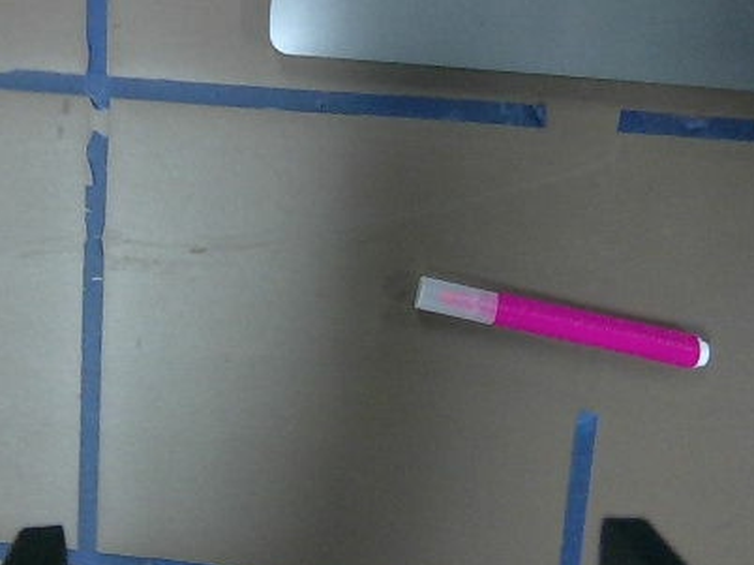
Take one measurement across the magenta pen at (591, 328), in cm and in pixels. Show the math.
Physical span ≈ 13.3 cm
Edge pixels: (419, 291), (709, 354)
Apparent span = √((709 - 419)² + (354 - 291)²) = 297 px
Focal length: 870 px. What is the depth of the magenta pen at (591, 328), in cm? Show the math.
Distance from the camera = focal length × physical span / apparent span = 870 × 13.3 / 297 = 39.0 cm
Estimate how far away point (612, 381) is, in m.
0.41
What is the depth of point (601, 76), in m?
0.38
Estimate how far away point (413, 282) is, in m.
0.41
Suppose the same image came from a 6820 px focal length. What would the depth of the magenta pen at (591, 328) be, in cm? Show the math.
Distance from the camera = focal length × physical span / apparent span = 6820 × 13.3 / 297 = 305.4 cm
